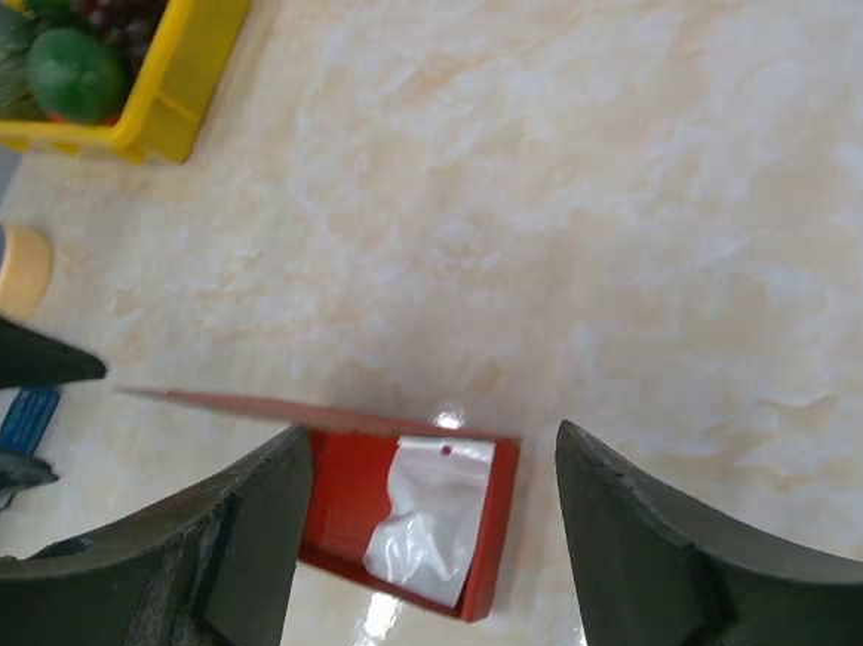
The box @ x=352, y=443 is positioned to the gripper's left.
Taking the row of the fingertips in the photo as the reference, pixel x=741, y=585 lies below it.
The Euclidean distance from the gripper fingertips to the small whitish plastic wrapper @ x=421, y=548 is 6.4 in.
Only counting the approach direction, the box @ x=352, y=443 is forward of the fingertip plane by 3.8 in.
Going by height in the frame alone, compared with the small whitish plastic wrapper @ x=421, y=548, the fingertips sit higher.
